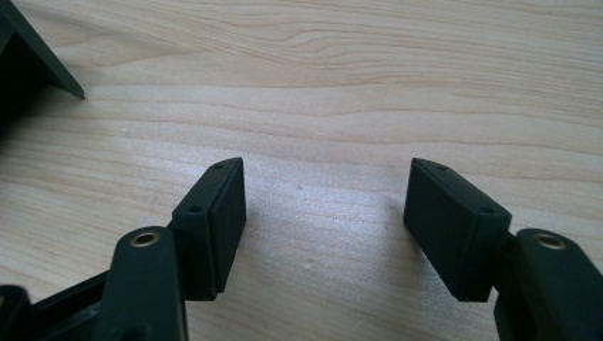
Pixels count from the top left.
The actual distance between the surface at (40, 93) and the surface at (552, 287) is close to 0.18 m.
Checking the surface at (425, 131) against the surface at (90, 24), the one with less depth is the surface at (425, 131).
The depth of the surface at (552, 287) is 0.05 m.
The camera sees the surface at (260, 105) at a depth of 0.13 m.
